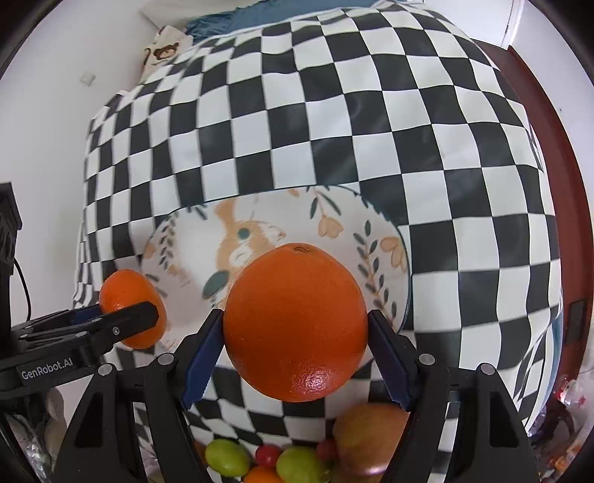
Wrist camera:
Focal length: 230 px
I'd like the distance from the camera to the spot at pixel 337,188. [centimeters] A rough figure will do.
about 19 cm
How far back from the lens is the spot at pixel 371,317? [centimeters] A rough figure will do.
about 10 cm
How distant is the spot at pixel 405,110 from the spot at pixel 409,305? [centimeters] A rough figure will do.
about 17 cm
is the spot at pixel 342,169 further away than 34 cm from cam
no
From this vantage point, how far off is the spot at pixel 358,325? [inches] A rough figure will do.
about 4 in
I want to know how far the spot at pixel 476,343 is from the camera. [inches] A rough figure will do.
about 5 in
